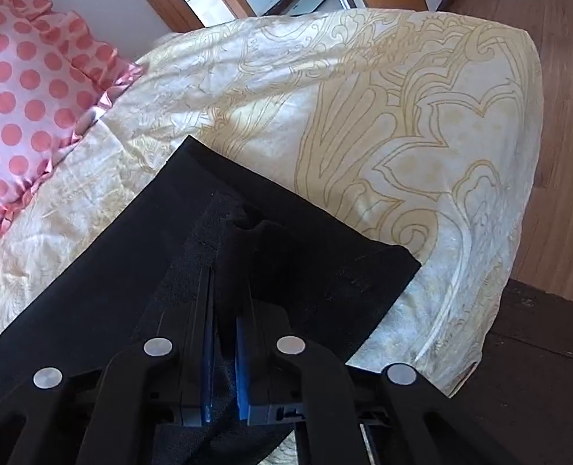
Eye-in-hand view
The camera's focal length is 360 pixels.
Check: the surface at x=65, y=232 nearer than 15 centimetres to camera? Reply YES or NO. NO.
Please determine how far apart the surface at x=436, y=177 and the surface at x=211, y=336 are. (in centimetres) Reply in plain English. The estimated distance from the surface at x=211, y=336 to the surface at x=436, y=177 is 10.6 centimetres.
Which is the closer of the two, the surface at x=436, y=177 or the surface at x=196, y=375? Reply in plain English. For the surface at x=436, y=177 versus the surface at x=196, y=375, closer to the camera is the surface at x=196, y=375.
